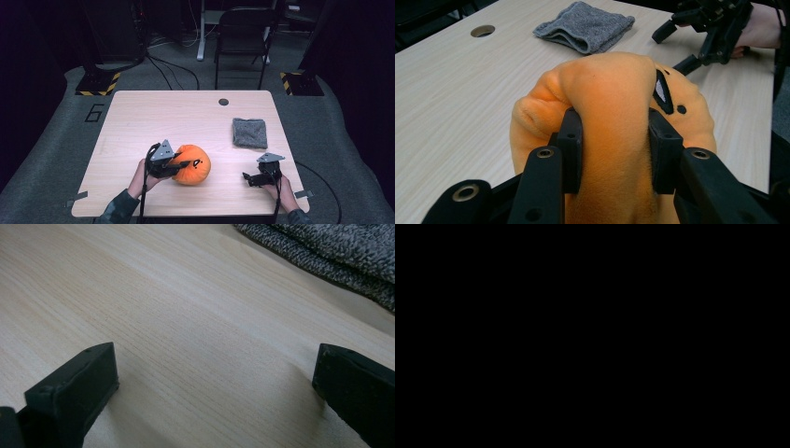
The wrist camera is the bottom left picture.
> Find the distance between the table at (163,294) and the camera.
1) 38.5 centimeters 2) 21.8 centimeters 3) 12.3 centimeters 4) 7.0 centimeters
3
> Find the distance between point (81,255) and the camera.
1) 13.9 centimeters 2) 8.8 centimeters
1
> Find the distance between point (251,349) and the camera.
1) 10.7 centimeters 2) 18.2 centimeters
1
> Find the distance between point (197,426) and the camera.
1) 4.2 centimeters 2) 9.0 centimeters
2
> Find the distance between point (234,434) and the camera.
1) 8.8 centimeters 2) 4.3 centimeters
1
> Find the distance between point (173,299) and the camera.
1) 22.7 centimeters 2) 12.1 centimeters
2
